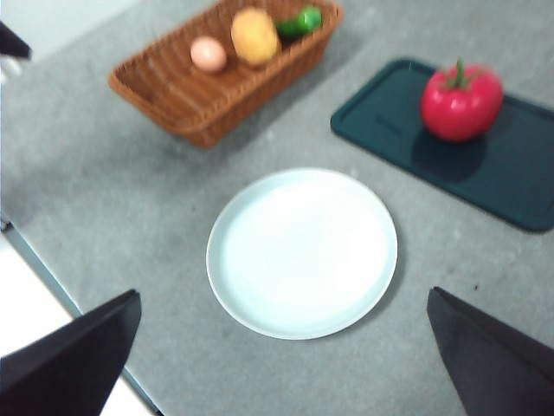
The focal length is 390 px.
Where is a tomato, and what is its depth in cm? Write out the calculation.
Location: (462, 97)
Edges: (448, 141), (473, 64)
Span in pixels = √((473 - 448)² + (141 - 64)²) = 81 px
Actual span ≈ 8.1 cm
Distance = focal length × actual span / span in pixels = 390 × 8.1 / 81 = 39.0 cm
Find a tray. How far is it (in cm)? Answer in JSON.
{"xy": [500, 171], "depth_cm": 40.7}
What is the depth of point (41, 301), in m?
0.41
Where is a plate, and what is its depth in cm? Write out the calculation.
Location: (303, 250)
Edges: (207, 253), (396, 253)
Span in pixels = 396 - 207 = 189 px
Actual span ≈ 18.4 cm
Distance = focal length × actual span / span in pixels = 390 × 18.4 / 189 = 38.0 cm
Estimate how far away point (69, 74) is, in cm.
66.3
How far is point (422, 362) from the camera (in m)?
0.32
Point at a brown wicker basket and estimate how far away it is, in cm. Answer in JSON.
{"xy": [195, 104], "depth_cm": 55.2}
